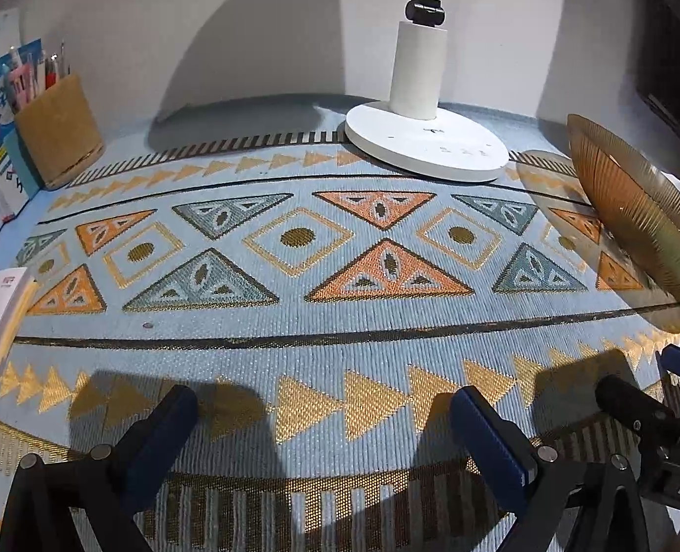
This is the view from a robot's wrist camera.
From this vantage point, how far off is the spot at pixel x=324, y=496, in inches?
Roughly 3 in from the viewpoint.

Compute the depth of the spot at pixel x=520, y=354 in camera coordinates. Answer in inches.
The depth is 5 in.

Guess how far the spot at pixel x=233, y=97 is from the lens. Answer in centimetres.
Roughly 30 cm.

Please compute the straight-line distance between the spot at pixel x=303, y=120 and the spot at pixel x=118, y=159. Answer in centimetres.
21 cm

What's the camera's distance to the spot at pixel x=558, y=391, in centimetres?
It's 11 cm away.

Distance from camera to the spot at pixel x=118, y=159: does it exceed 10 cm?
yes

